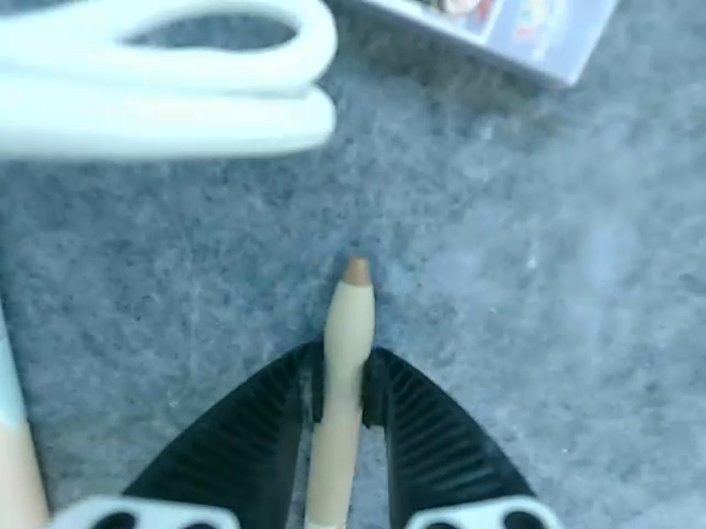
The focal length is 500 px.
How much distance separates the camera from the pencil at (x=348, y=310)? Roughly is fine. Estimated at 11 centimetres.
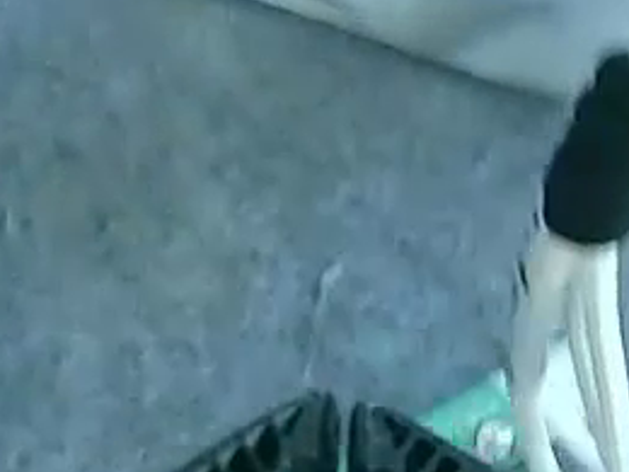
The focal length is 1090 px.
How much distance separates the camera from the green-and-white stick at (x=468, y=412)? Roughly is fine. Estimated at 25 centimetres.
